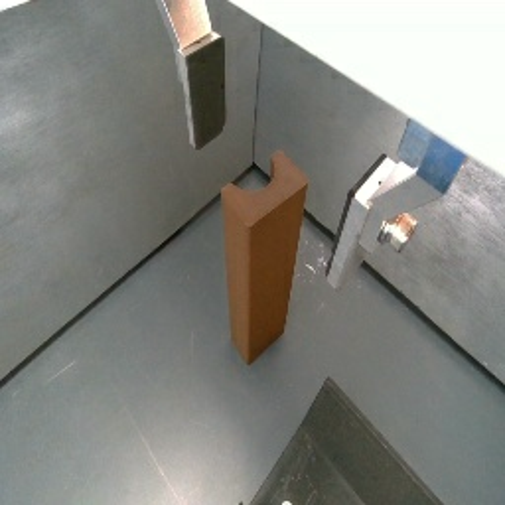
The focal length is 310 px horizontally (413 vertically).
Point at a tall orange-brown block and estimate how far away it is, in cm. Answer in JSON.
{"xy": [261, 259], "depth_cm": 20.0}
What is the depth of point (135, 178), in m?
0.331
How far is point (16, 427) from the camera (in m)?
0.266
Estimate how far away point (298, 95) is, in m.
0.380
